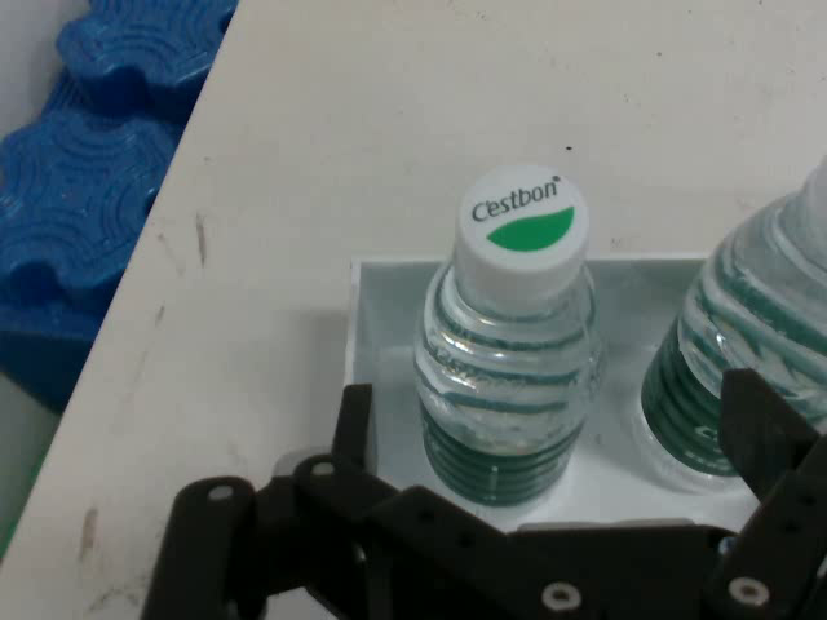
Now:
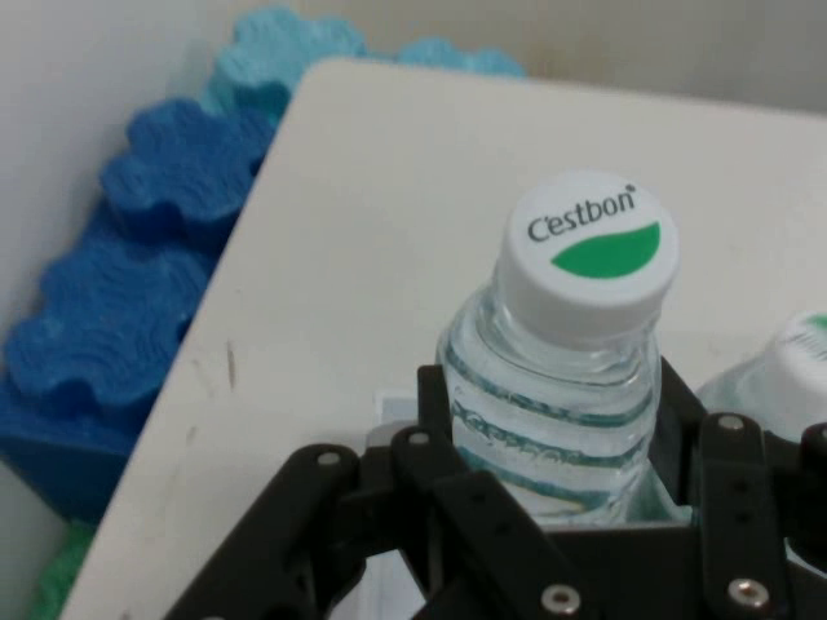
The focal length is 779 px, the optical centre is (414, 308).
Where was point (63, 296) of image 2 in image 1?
[21, 172]
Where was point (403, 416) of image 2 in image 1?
[383, 283]
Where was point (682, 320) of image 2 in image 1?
[705, 177]
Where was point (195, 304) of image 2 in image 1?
[163, 177]
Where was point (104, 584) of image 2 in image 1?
[69, 473]
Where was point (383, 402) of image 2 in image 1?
[361, 267]
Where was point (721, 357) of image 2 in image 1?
[748, 215]
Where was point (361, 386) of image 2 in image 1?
[344, 260]
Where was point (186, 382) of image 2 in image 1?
[152, 260]
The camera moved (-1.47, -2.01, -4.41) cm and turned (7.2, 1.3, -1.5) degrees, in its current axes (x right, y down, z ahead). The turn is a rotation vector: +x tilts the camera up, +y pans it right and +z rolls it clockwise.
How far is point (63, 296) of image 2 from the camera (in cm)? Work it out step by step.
In image 1: (21, 172)
Lens distortion: small
Corrected for the turn = (21, 172) rotated by (-7.2, -1.3, 1.5) degrees = (7, 260)
Parallax in x = 7 - 63 = -56 px
Pixels from centre = 7 - 414 = -407 px
Depth = (focal length × move right - pixels from centre × move ahead) / parallax = (779 × (-1.47) - (-407) × (-4.41)) / (-56) = (-1145.13 - 1794.87) / (-56) = -2940 / (-56) = 52.5 cm
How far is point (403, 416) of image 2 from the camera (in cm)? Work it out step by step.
In image 1: (383, 283)
Lens distortion: small
Corrected for the turn = (383, 283) rotated by (-7.2, -1.3, 1.5) degrees = (364, 380)
Parallax in x = 364 - 403 = -39 px
Pixels from centre = 364 - 414 = -50 px
Depth = (focal length × move right - pixels from centre × move ahead) / parallax = (779 × (-1.47) - (-50) × (-4.41)) / (-39) = (-1145.13 - 220.5) / (-39) = -1365.63 / (-39) = 35.0 cm
